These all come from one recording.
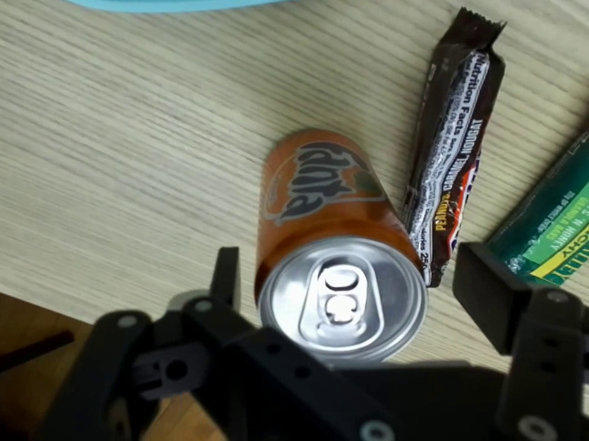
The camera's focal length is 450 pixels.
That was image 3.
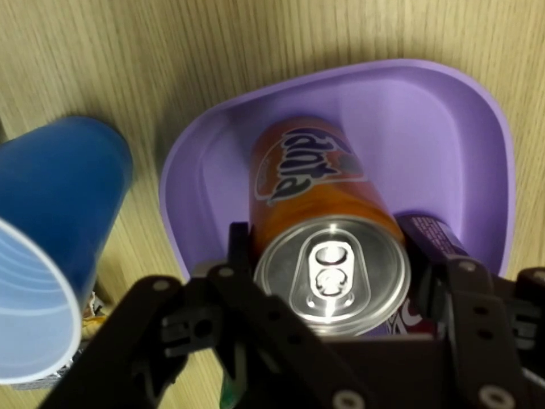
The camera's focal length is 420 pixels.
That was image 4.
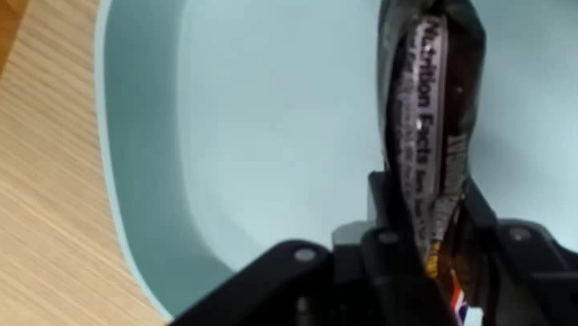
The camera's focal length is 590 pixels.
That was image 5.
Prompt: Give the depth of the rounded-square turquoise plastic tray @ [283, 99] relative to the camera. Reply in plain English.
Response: It's 21.4 centimetres away.

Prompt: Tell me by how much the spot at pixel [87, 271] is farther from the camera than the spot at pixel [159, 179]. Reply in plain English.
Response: 5.1 centimetres behind.

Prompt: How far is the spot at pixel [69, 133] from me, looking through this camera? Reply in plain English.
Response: Maybe 24.9 centimetres.

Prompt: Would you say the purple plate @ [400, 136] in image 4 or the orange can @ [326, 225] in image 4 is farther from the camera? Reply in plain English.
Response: The more distant is the purple plate.

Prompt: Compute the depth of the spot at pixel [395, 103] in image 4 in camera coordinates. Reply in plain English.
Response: Depth: 22.7 centimetres.

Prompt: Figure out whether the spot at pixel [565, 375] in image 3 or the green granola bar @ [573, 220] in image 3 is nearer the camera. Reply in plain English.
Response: The nearer one is the spot at pixel [565, 375] in image 3.

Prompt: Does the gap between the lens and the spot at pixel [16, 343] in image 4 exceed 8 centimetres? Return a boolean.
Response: true

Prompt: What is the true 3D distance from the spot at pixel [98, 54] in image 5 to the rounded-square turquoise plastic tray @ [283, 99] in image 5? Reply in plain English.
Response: approx 6.4 centimetres

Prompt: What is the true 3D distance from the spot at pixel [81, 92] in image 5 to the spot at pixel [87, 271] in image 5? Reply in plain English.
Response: ~9.2 centimetres

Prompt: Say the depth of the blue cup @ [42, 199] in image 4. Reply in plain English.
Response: Roughly 15.1 centimetres.

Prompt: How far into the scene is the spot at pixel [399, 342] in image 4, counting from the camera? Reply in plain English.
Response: Its depth is about 10.0 centimetres.

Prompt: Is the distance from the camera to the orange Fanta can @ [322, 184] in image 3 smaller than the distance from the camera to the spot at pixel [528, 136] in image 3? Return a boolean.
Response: true

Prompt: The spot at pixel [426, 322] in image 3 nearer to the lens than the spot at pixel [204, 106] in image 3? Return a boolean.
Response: false

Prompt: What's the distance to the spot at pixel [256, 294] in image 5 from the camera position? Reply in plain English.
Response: The depth is 10.9 centimetres.

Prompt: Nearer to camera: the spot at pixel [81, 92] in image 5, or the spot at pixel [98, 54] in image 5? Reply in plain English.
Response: The spot at pixel [98, 54] in image 5 is in front.

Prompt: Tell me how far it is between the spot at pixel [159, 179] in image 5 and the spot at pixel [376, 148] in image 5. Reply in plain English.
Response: ~8.5 centimetres

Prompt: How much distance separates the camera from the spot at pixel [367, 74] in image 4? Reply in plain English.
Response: The spot at pixel [367, 74] in image 4 sits about 21.4 centimetres away.

